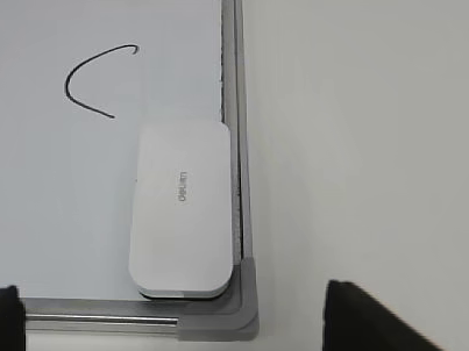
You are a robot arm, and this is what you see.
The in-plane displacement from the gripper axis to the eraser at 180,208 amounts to 10 mm to the right and 75 mm down.
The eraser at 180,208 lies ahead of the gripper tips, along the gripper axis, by 219 mm.
